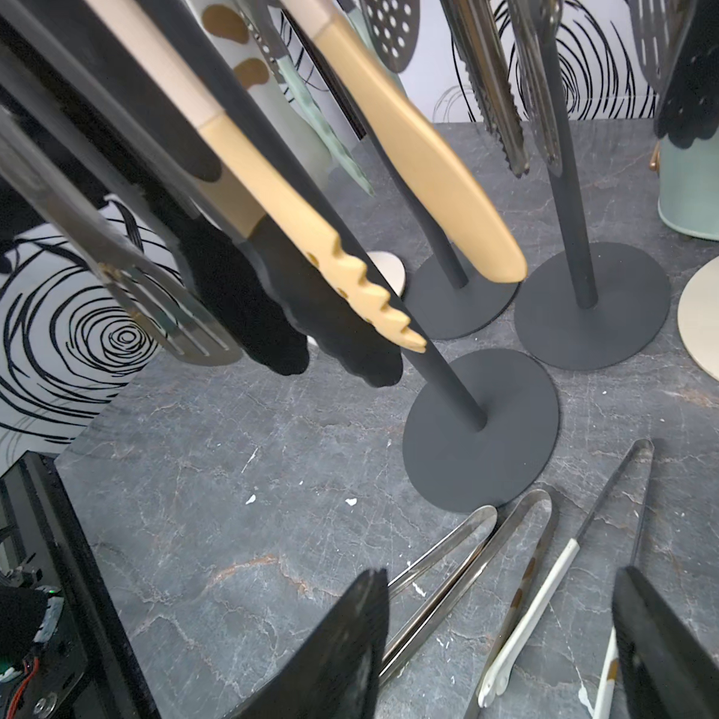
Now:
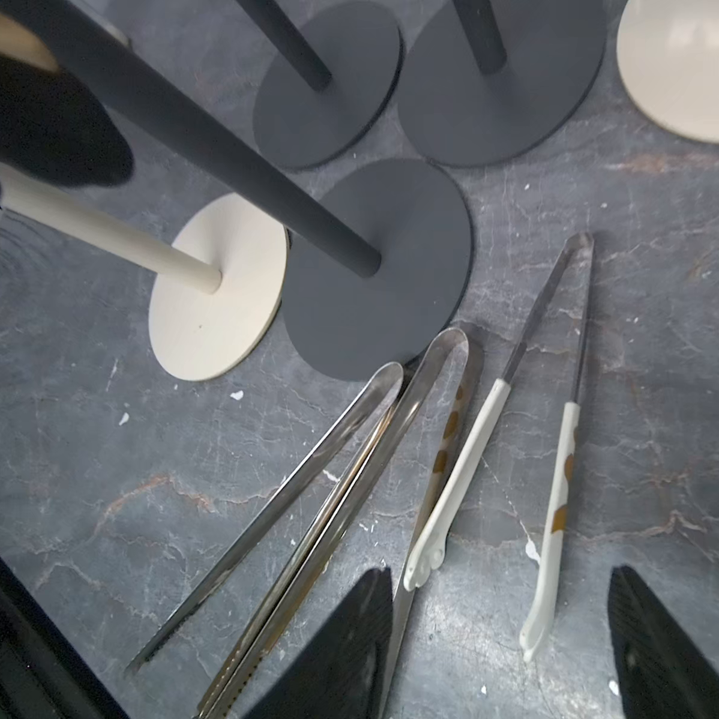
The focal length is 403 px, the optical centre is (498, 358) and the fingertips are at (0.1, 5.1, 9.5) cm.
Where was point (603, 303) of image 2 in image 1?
[657, 495]
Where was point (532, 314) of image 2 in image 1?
[602, 492]
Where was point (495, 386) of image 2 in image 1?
[569, 545]
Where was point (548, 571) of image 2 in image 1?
[600, 713]
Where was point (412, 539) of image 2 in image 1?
[485, 663]
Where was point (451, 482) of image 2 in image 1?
[526, 619]
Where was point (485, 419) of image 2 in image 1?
[558, 571]
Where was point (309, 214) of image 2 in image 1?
[440, 372]
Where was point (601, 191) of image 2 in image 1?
[660, 409]
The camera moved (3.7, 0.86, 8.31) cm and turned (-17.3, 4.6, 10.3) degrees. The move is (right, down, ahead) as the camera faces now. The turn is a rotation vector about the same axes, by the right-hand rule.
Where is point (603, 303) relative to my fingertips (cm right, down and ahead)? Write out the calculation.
Same point in image 1: (657, 495)
Lens distortion: small, but non-square pixels can throw off triangulation
Estimated depth ≈ 20.2 cm
Right of the camera ≈ 5.2 cm
Down from the camera ≈ -2.5 cm
From the fingertips = (right, down, depth) − fingertips = (5.2, -2.5, 20.2) − (0.1, 5.1, 9.5) = (5.1, -7.6, 10.7) cm
Would the fingertips close on that exact spot? no
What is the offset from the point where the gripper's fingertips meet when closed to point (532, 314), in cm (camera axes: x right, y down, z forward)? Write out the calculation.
Same point in image 1: (602, 492)
Lens distortion: small
Corrected for the turn = (602, 492) rotated by (17.3, -4.6, -10.3) degrees = (574, 349)
Parallax in x = 574 − 532 = 42 px
Pixels from centre = 574 − 498 = 76 px
Depth = (focal length × move right − pixels from centre × move ahead) ÷ parallax = (403 × 3.7 − 76 × 8.31) ÷ 42 = (1491.1 − 631.56) ÷ 42 = 859.54 ÷ 42 = 20.5 cm
Right of the camera ≈ 1.7 cm
Down from the camera ≈ -2.0 cm
From the fingertips = (right, down, depth) − fingertips = (1.7, -2.0, 20.5) − (0.1, 5.1, 9.5) = (1.6, -7.1, 11.0) cm
Would the fingertips close on that exact spot? no
